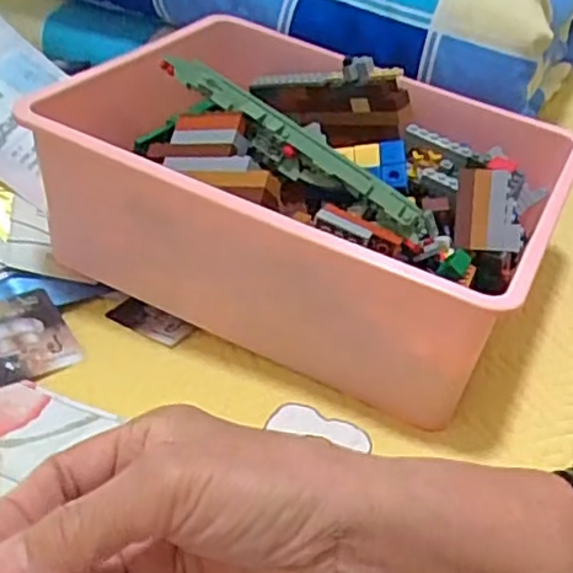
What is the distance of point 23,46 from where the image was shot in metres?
0.568

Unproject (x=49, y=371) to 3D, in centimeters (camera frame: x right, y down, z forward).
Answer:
(-13.9, 5.0, 44.1)

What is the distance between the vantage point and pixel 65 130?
0.416 metres

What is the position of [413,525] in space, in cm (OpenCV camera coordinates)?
(4.0, 7.5, 22.7)

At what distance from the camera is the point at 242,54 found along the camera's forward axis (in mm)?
578

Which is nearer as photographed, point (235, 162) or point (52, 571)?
point (52, 571)

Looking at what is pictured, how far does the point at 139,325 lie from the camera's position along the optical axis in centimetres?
48.1

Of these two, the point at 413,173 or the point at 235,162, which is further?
the point at 413,173

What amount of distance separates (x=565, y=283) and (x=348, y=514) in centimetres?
36.9

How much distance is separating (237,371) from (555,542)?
24.7 cm

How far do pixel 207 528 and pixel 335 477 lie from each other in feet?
0.137

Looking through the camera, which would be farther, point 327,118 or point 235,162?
point 327,118

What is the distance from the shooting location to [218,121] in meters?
0.457

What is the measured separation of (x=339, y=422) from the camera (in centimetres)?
41.1

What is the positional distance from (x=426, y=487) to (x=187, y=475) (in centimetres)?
7.6

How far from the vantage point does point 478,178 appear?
0.428 m

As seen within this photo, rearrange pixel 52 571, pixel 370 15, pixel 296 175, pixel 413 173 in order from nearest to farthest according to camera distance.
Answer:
pixel 52 571 → pixel 296 175 → pixel 413 173 → pixel 370 15

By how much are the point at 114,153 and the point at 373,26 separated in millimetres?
282

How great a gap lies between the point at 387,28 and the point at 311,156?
20.8 cm

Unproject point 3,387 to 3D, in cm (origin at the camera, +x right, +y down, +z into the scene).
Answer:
(-15.9, 5.7, 42.4)

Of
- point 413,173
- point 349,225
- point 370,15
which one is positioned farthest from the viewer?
point 370,15

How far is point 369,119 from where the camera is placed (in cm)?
51.2

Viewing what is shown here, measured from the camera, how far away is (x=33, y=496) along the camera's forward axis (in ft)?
0.831
